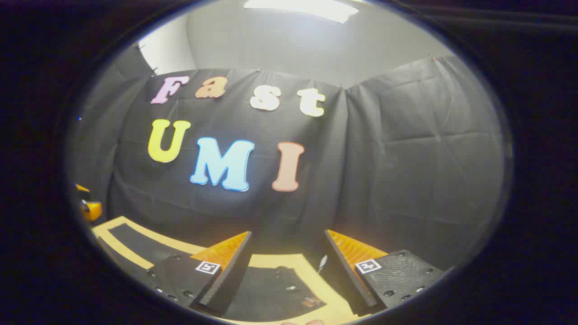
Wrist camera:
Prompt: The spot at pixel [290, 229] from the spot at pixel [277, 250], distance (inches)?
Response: Roughly 6.7 inches.

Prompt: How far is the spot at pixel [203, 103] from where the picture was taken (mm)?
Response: It's 641 millimetres away.

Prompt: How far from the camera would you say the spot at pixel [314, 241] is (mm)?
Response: Its depth is about 803 millimetres.

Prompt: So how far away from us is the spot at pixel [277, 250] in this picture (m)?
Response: Close to 0.711 metres.

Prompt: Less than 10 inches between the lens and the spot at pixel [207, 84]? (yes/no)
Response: no

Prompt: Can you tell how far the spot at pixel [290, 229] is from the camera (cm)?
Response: 75.5 centimetres or so.

